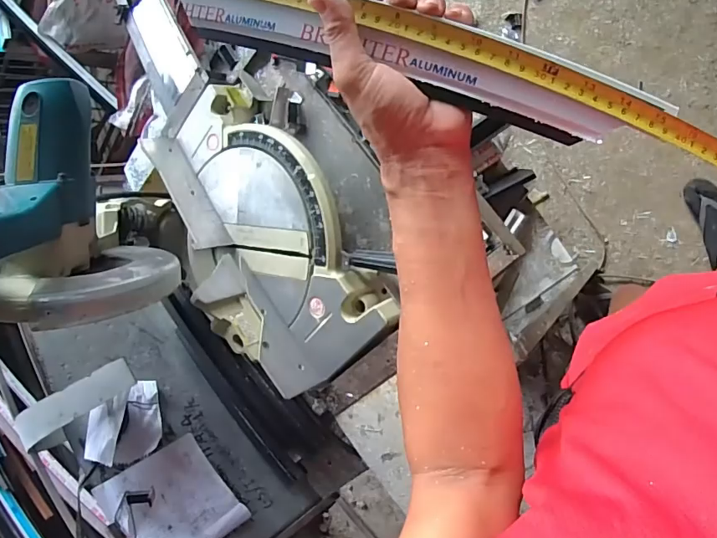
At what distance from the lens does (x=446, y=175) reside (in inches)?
12.90

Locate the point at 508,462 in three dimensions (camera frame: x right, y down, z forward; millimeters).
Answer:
(103, 139, 338)

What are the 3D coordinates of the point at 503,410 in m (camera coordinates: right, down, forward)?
(0.098, 0.098, 0.334)

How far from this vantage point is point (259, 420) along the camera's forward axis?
804 millimetres

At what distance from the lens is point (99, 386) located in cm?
67.7

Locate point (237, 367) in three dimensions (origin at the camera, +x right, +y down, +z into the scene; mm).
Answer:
(-203, 153, 809)

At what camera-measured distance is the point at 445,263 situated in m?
0.330

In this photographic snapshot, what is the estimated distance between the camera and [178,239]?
2.552 ft

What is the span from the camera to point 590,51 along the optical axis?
1151 mm

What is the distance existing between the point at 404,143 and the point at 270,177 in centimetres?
39.7

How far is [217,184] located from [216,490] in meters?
0.445

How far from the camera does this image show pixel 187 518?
0.660m

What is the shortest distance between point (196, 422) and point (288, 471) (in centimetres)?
17.3

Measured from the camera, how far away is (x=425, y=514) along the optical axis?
0.298 meters

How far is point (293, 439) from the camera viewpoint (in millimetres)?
785
